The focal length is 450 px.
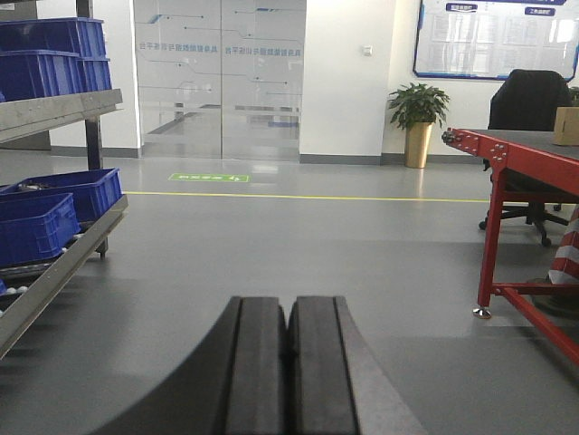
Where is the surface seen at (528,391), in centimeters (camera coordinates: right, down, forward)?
(82.6, 65.0, 148.4)

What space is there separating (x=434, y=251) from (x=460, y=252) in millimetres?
147

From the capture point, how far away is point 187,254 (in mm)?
2448

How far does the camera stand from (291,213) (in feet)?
10.551

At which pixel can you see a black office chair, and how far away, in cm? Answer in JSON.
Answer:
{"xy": [530, 118], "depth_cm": 308.9}

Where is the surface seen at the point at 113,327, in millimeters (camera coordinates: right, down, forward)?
(-661, 514, 1751)

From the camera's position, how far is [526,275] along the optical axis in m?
2.358

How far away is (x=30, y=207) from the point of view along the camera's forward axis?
1.776 m

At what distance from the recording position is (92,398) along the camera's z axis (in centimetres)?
138.1

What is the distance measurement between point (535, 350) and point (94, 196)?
190.4 centimetres

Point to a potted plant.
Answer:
(418, 118)

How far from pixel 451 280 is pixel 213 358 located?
7.799 feet

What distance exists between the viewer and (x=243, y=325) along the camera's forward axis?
3.84 inches

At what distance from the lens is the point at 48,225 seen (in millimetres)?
1582

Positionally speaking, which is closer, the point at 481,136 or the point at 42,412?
the point at 42,412

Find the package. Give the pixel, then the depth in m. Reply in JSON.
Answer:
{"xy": [566, 125], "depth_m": 1.735}

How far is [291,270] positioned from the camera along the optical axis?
2298mm

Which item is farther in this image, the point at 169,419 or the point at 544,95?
the point at 544,95

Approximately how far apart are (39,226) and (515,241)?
105.23 inches

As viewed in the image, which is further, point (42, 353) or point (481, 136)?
point (481, 136)
